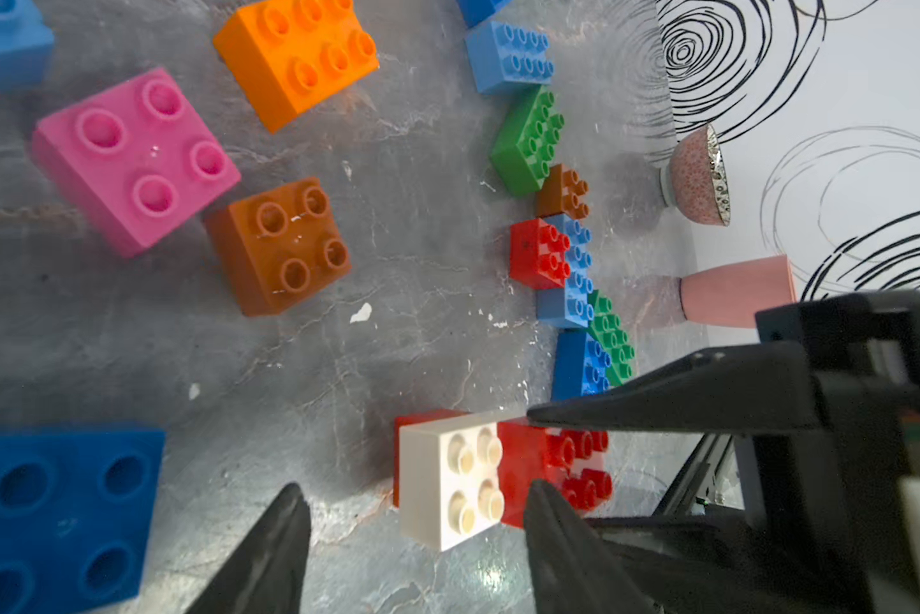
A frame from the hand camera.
Operator: With y growing downward, would a filter keeping objects whose y is smaller than the y of the orange brick seen at (294, 44) keep the pink brick seen at (128, 150)?
Robot: No.
Operator: Splitting the image with a vertical line between the pink brick seen at (128, 150) and the orange brick seen at (294, 44), is the orange brick seen at (294, 44) in the left or right part?
Robot: Right.
Operator: Scanning the image right to left, which of the pink brick seen at (128, 150) or the orange brick seen at (294, 44) would the arm reach last?
Robot: The pink brick.
